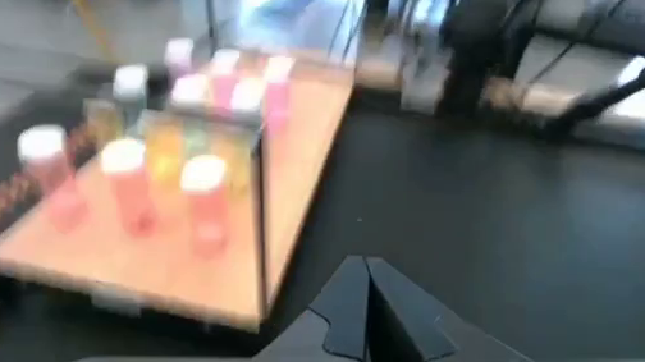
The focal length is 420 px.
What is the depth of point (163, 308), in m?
0.262
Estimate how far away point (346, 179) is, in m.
0.460
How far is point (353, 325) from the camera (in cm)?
6.9
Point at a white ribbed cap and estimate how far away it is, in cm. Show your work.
Location: (120, 156)
Opposite edges: (100, 156), (143, 156)
Apparent size = 143 - 100 = 43 px
Real size ~ 2.6 cm
Depth = focal length * real size / apparent size = 420 * 2.6 / 43 = 25.4 cm
